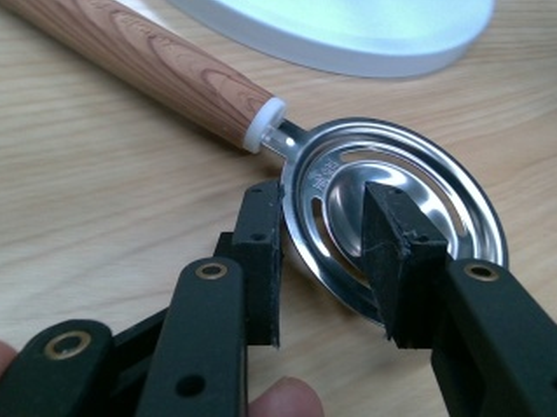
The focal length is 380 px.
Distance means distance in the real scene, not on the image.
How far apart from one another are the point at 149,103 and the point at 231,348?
0.10m

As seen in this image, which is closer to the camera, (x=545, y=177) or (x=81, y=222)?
(x=81, y=222)

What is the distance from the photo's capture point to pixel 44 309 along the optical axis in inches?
3.50

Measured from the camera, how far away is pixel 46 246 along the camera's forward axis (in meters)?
0.10

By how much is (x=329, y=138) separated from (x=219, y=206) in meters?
0.04

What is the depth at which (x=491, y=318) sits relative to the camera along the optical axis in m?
0.06

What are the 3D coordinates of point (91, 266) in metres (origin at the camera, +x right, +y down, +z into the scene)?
(-0.047, 0.015, 0.096)

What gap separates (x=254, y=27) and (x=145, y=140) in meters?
0.06

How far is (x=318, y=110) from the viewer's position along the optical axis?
143 millimetres

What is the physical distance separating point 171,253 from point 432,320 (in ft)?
0.22

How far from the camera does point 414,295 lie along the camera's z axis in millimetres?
74

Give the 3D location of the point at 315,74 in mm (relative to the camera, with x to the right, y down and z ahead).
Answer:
(15, -54, 152)

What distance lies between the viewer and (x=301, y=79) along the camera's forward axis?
5.83 inches

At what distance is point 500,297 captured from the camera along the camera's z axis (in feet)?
0.20

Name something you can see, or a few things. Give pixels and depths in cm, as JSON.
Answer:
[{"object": "steel egg separator", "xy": [344, 208], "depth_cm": 10.4}]

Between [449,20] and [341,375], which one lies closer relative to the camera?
[341,375]

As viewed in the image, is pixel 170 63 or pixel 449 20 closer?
pixel 170 63

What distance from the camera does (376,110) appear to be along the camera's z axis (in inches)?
5.95
